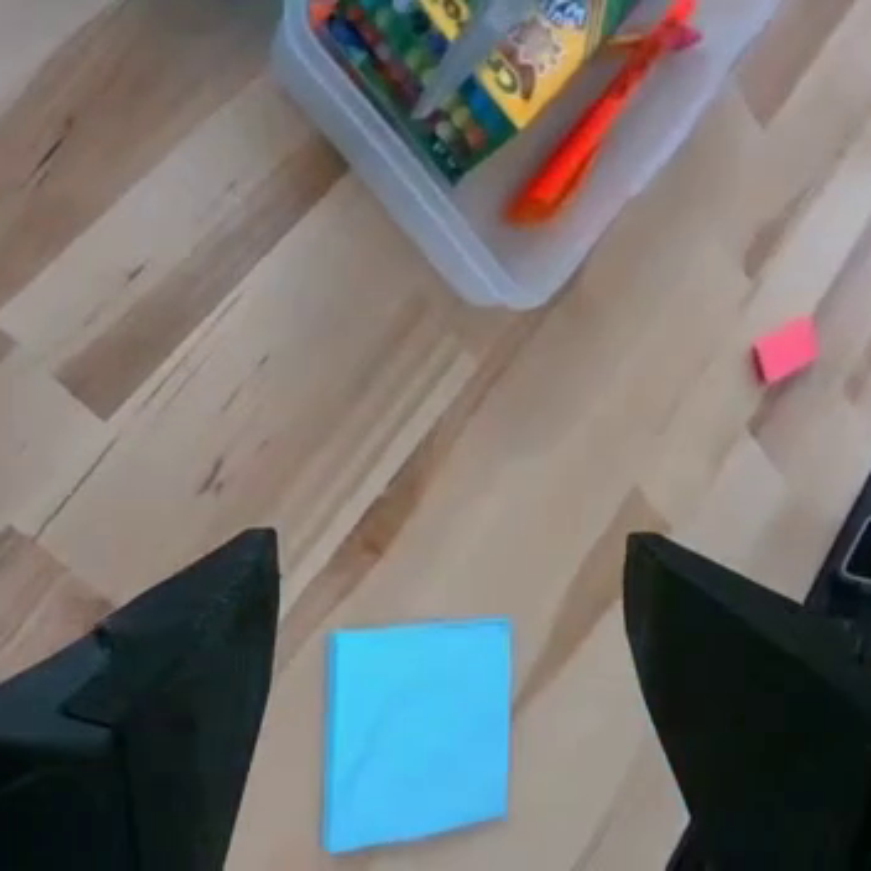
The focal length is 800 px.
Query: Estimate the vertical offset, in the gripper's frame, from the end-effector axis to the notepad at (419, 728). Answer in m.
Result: 0.15 metres down
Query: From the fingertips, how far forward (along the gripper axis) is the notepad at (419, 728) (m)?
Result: Approximately 0.14 metres
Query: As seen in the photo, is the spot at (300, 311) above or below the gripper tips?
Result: Above
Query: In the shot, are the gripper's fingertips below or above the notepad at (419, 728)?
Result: Above
